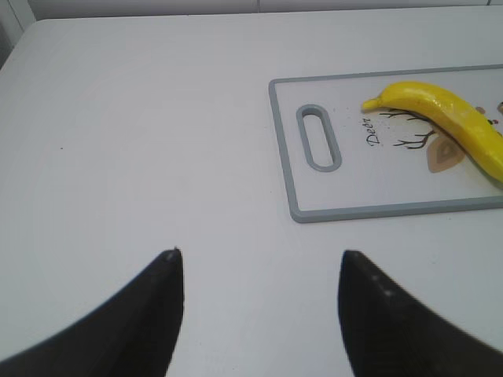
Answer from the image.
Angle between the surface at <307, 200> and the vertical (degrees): 90
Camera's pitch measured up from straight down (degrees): 37
